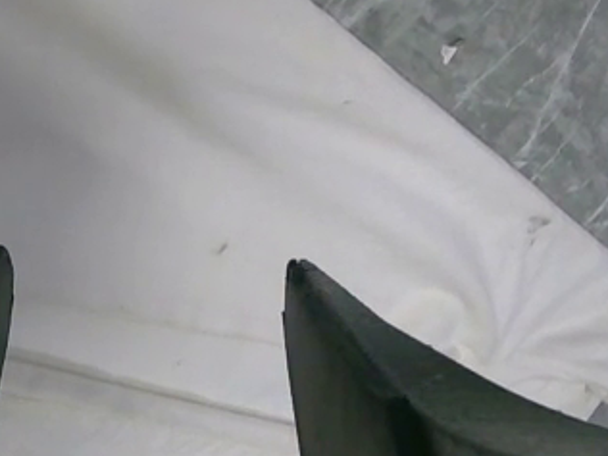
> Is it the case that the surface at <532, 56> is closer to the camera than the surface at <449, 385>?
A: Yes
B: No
B
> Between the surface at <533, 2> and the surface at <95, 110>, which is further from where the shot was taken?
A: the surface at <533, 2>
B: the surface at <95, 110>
A
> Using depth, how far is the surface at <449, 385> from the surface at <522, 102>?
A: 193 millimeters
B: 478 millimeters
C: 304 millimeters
C
